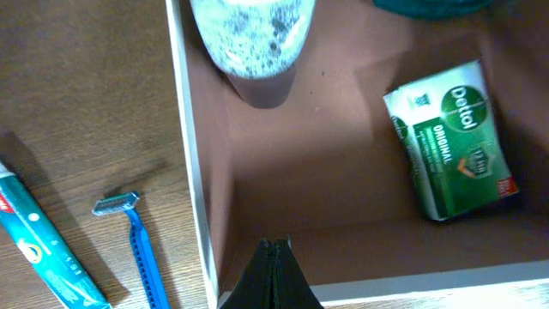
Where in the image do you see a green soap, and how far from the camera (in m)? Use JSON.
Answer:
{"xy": [450, 141], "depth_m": 0.172}

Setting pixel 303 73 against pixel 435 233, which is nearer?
pixel 435 233

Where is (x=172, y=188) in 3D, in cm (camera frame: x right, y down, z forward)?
(-7.6, 2.5, 20.6)

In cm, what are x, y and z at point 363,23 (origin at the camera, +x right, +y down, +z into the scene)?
(6.2, -9.3, 19.7)

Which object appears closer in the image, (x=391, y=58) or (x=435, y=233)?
(x=435, y=233)

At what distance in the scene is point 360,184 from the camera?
200mm

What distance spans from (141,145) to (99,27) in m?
0.09

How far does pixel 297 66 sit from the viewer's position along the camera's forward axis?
19.9cm

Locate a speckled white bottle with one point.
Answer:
(253, 34)

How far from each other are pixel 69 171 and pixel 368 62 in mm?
235

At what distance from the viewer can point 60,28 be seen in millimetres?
205

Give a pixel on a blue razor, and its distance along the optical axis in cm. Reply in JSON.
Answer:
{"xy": [136, 249], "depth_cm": 19.9}

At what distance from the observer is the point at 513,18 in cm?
17.8

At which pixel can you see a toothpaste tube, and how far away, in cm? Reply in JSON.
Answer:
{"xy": [43, 249], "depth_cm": 19.3}

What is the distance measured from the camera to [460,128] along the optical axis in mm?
171

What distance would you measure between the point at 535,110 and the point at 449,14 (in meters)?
0.08

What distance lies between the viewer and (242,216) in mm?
204

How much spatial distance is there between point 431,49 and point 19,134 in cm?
31.1

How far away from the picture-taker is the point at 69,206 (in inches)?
8.24

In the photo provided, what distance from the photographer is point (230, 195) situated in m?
0.18
